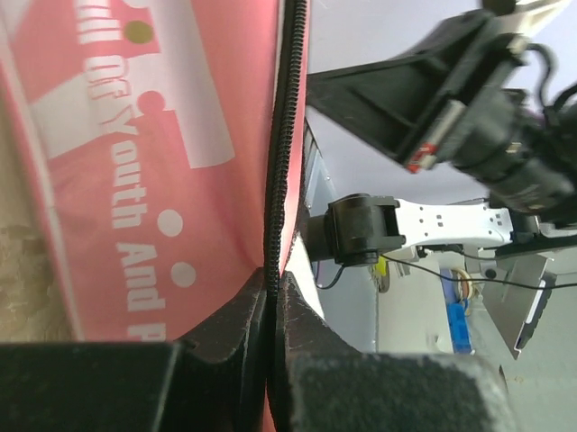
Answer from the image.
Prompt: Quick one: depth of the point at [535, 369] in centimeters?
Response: The estimated depth of the point at [535, 369] from the camera is 259.3 cm.

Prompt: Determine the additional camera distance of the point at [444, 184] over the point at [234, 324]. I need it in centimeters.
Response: Taking the point at [234, 324] as the reference, the point at [444, 184] is farther away by 67.8 cm.

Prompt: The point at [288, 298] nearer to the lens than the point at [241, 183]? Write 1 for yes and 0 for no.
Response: 1

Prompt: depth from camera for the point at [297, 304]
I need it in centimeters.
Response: The point at [297, 304] sits 10.3 cm from the camera.

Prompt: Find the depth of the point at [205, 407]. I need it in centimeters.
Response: In this image, the depth of the point at [205, 407] is roughly 4.7 cm.

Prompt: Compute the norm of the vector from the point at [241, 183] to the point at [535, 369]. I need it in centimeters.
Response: The vector from the point at [241, 183] to the point at [535, 369] has a length of 327.0 cm.

